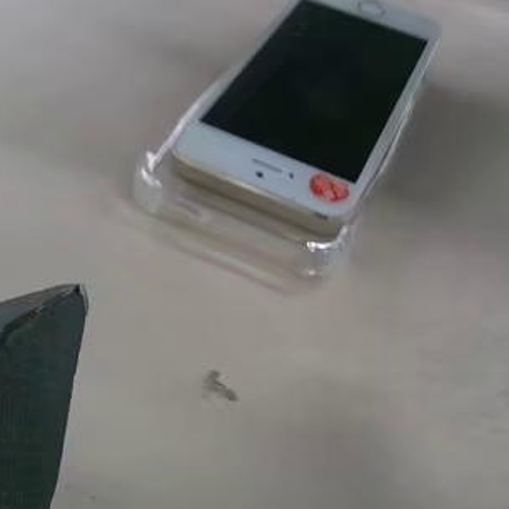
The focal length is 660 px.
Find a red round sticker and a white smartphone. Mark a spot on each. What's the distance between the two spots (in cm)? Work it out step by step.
Red round sticker: at (327, 187), depth ≈ 18.1 cm
White smartphone: at (294, 136), depth ≈ 19.5 cm
Offset in the image plane ≈ 1.9 cm
Depth offset = 19.5 - 18.1 = 1.4 cm
Total distance = √(offset in the image plane² + depth offset²) = √(1.9² + 1.4²) = 2.4 cm
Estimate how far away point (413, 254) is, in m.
0.182
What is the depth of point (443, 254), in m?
0.185
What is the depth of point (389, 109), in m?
0.212
